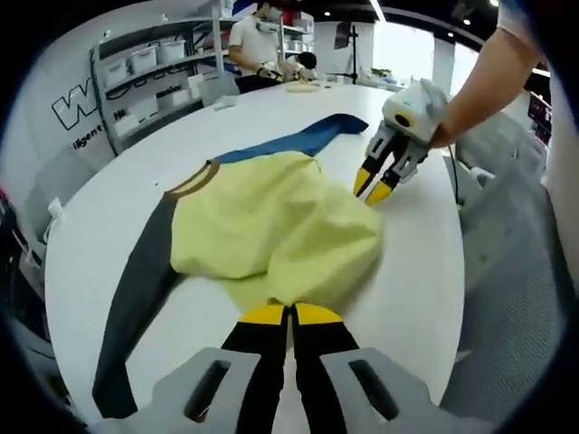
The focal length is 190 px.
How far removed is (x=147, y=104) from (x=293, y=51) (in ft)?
9.35

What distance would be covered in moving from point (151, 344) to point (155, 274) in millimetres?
95

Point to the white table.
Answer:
(118, 226)

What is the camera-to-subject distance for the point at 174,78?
1.75 meters

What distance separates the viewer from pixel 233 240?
0.23m

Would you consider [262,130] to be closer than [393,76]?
Yes

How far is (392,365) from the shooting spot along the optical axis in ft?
0.15

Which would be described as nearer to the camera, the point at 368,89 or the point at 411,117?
the point at 411,117

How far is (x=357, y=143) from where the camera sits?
1.445 ft

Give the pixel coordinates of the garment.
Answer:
(271, 226)

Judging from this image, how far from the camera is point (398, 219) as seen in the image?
0.848 ft

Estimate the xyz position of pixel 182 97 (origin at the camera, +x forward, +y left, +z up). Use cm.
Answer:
(164.9, 129.9, 140.5)

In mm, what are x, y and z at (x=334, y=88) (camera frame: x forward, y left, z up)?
(1180, -307, 963)

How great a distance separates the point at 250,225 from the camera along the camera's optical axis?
9.54 inches

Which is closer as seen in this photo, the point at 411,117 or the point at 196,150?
the point at 411,117

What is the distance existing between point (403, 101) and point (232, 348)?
277mm

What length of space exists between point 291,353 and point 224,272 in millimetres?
113

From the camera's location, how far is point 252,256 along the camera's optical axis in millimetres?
207

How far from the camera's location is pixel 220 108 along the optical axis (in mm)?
819
